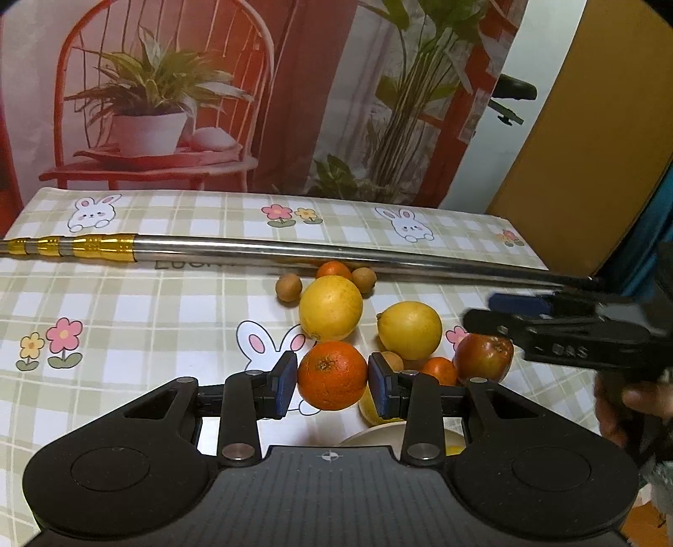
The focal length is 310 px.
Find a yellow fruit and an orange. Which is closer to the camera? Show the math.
Yellow fruit: pixel (330, 306), depth ~ 26.0 cm
Orange: pixel (332, 371), depth ~ 12.8 cm
Compare the depths: 12.8 < 26.0
Closer: orange
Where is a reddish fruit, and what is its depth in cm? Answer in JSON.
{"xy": [480, 356], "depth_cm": 26.3}
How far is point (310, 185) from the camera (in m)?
0.670
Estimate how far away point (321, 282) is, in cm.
27.4
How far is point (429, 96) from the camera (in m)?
0.566
